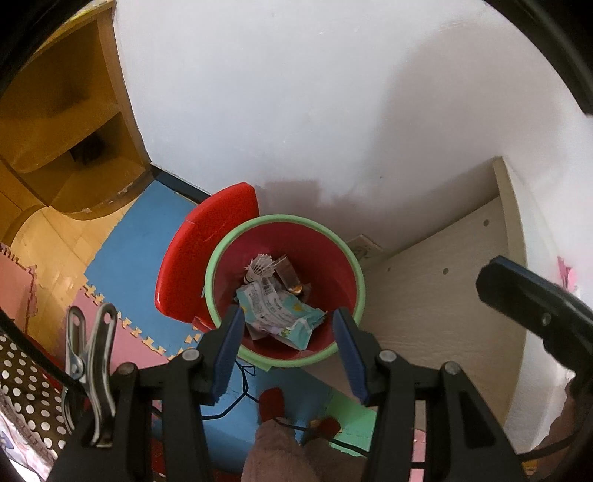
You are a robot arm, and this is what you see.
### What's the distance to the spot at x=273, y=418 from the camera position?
24.6 in

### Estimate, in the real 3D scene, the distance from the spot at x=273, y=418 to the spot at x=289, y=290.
19.7 in

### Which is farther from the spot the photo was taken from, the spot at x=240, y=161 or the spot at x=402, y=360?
the spot at x=240, y=161

